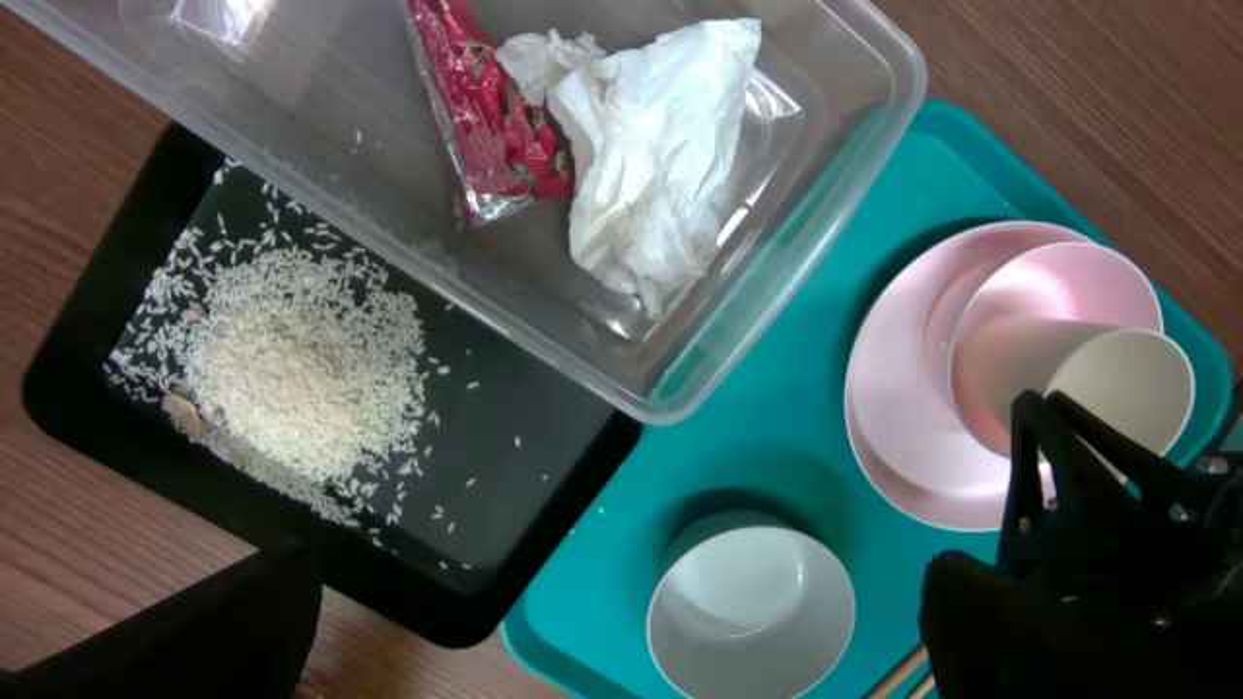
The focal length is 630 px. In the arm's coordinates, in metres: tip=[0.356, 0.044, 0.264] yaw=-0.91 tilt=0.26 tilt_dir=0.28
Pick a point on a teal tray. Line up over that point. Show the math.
Teal tray: at (758, 453)
Going straight down, the gripper lands at: (575, 310)
Offset right in the picture ~ 0.111 m
Offset up in the picture ~ -0.087 m
Picture right, in the arm's axes = (cos(yaw), sin(yaw)) = (cos(-0.91), sin(-0.91)) = (0.614, -0.790)
Picture up, in the arm's axes = (-sin(yaw), cos(yaw)) = (0.790, 0.614)
Move = offset right * picture right + offset up * picture up = 0.111 * (0.614, -0.790) + (-0.087) * (0.790, 0.614) = (-0.001, -0.141) m
Goal = tip + move = (0.356, 0.044) + (-0.001, -0.141) = (0.355, -0.097) m
Length of the move = sqrt((-0.001)**2 + (-0.141)**2) = 0.141 m
Lined up already (within 0.02 m)? 0.141 >= 0.02, so no
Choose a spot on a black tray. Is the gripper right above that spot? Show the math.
Black tray: at (451, 610)
Going straight down, the gripper lands at: (575, 310)
Offset right in the picture ~ -0.077 m
Offset up in the picture ~ -0.183 m
Picture right, in the arm's axes = (cos(yaw), sin(yaw)) = (cos(-0.91), sin(-0.91)) = (0.614, -0.790)
Picture up, in the arm's axes = (-sin(yaw), cos(yaw)) = (0.790, 0.614)
Move = offset right * picture right + offset up * picture up = -0.077 * (0.614, -0.790) + (-0.183) * (0.790, 0.614) = (-0.192, -0.052) m
Goal = tip + move = (0.356, 0.044) + (-0.192, -0.052) = (0.164, -0.008) m
Length of the move = sqrt((-0.192)**2 + (-0.052)**2) = 0.199 m
Lined up (within 0.02 m)? 0.199 >= 0.02, so no
